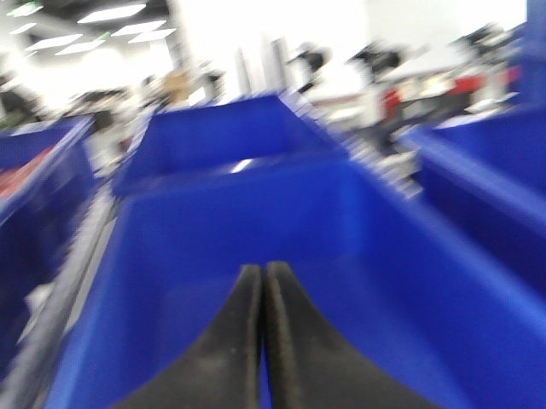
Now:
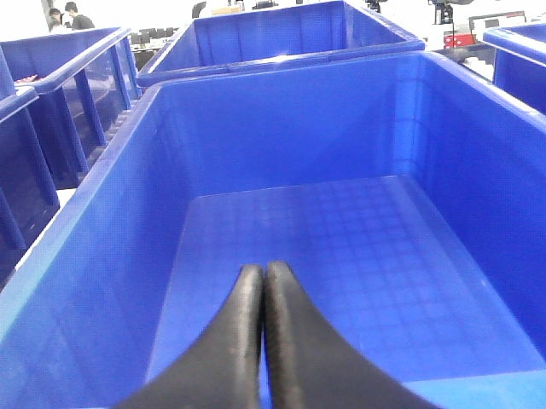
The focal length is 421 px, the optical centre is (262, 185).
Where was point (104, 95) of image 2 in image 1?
[62, 185]
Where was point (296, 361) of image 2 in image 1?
on the gripper
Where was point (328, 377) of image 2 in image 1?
on the gripper
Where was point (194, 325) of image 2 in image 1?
out of view
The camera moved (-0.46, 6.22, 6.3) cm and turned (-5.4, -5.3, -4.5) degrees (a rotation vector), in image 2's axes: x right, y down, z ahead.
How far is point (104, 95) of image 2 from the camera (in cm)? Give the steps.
In image 1: (62, 185)
Lens distortion: small
Without the rotation = (62, 185) rotated by (5.4, 5.3, 4.5) degrees = (109, 132)
Disparity in y = 132 − 95 = 37 px
Pixels from centre = 132 − 185 = -53 px
Depth = (focal length × move down − pixels from centre × move ahead) ÷ disparity = (421 × 6.22 − (-53) × 6.3) ÷ 37 = (2618.62 − (-333.9)) ÷ 37 = 2952.52 ÷ 37 = 79.8 cm
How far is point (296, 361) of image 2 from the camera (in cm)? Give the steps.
In image 1: it moves with the camera, so can't triangulate
Depth ≈ 7.2 cm
